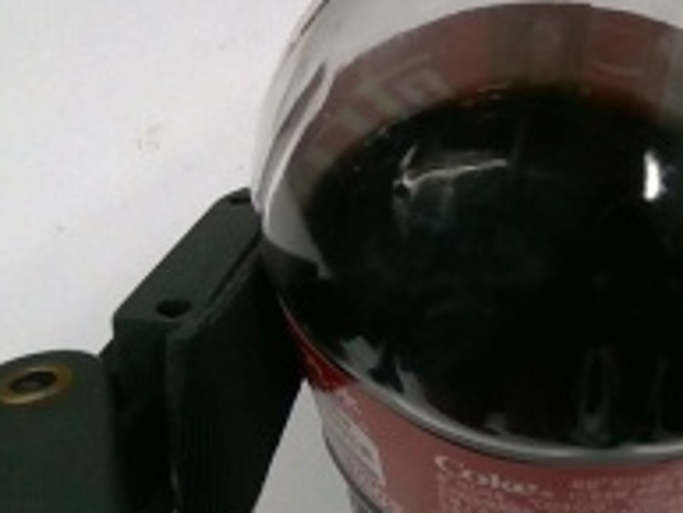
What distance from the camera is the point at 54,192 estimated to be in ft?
0.84

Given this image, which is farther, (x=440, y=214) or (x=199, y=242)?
(x=199, y=242)

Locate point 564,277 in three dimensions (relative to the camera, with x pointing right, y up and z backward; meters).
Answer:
(0.019, -0.002, -0.064)

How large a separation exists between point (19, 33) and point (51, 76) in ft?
0.09

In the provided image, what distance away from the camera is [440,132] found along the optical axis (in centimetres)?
6.8

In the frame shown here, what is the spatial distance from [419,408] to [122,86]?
235 millimetres

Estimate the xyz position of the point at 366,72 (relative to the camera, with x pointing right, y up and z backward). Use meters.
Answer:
(0.002, 0.017, -0.073)

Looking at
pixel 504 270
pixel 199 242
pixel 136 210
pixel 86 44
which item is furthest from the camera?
pixel 86 44

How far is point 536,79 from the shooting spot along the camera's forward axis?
0.06 meters

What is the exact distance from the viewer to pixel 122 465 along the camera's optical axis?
6.8 centimetres

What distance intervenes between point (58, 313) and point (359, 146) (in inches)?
7.04

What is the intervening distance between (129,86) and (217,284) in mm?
212

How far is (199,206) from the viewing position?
0.813 ft

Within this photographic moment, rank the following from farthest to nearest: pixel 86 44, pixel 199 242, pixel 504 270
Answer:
pixel 86 44
pixel 199 242
pixel 504 270

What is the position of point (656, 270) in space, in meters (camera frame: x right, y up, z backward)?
(0.027, -0.001, -0.063)

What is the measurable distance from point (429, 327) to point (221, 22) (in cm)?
24.8

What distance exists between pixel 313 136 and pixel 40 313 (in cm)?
17.6

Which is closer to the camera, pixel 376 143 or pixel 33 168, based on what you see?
pixel 376 143

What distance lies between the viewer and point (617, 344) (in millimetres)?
64

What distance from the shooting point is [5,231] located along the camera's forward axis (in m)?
0.25

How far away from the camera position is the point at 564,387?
66mm

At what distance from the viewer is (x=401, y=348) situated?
71 mm
